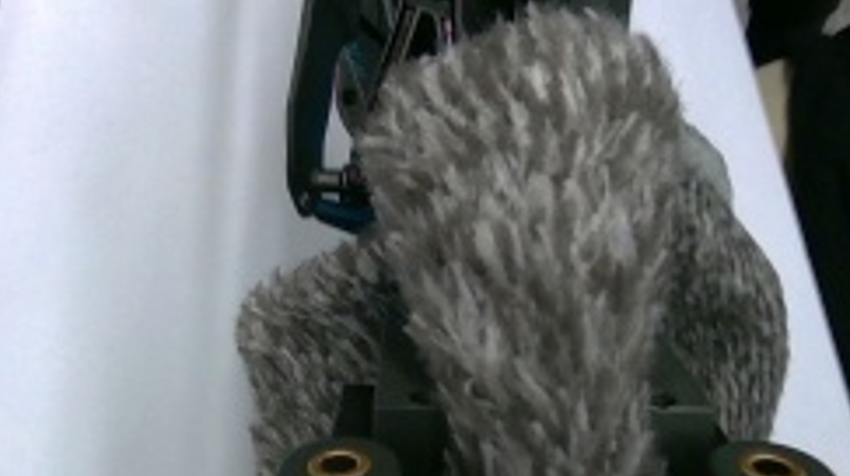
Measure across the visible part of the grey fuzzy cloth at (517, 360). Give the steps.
Physical size ≈ 9.1 cm
Edge pixels: (246, 360), (785, 360)
Size in pixels = 785 - 246 = 539 px
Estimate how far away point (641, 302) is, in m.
0.078
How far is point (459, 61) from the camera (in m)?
0.086
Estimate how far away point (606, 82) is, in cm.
8.3
